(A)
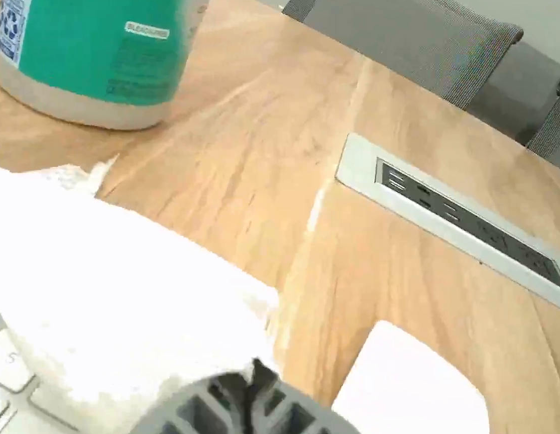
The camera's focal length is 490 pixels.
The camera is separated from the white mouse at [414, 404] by 17.3 cm.
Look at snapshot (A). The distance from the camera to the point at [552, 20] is 225.1 cm.
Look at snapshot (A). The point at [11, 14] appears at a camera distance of 22.3 cm.
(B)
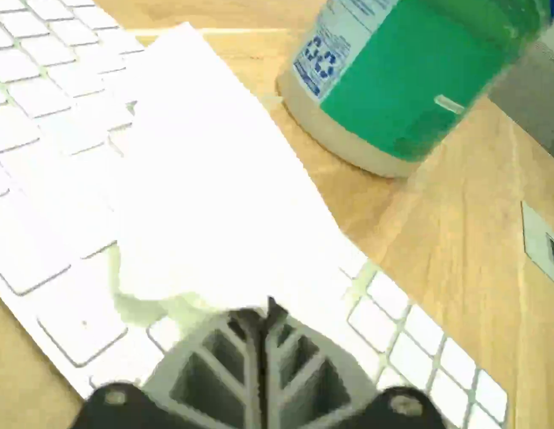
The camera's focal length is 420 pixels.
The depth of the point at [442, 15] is 18.1 cm.
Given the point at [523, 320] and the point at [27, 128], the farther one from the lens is the point at [523, 320].
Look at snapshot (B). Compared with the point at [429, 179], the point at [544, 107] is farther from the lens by 58.2 cm.
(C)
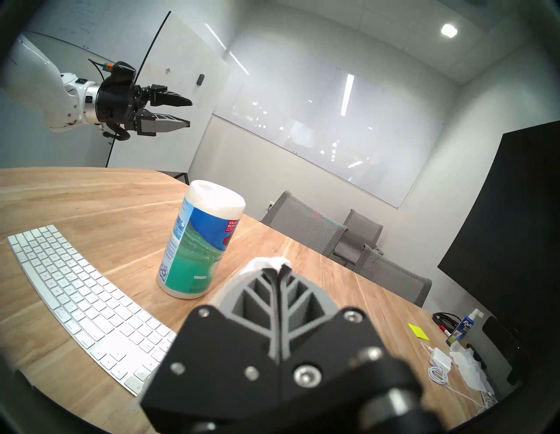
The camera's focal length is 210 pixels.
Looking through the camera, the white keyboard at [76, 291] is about 26.9 cm away.
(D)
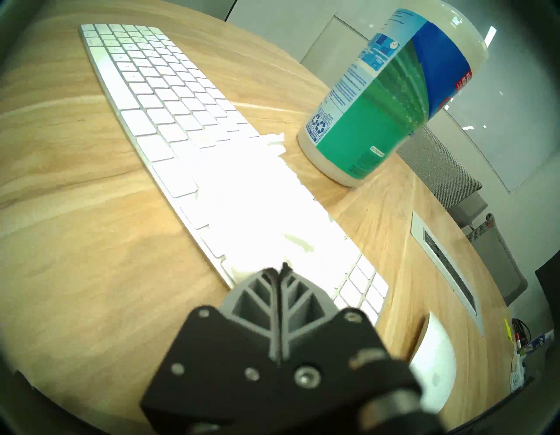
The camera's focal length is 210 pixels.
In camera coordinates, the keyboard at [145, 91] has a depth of 15.1 cm.
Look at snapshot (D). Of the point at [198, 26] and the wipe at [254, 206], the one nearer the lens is the wipe at [254, 206].
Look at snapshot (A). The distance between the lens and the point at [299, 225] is 27.4 cm.
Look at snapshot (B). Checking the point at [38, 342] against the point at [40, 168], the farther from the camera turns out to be the point at [40, 168].
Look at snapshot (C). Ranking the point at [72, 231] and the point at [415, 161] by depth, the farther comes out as the point at [415, 161].
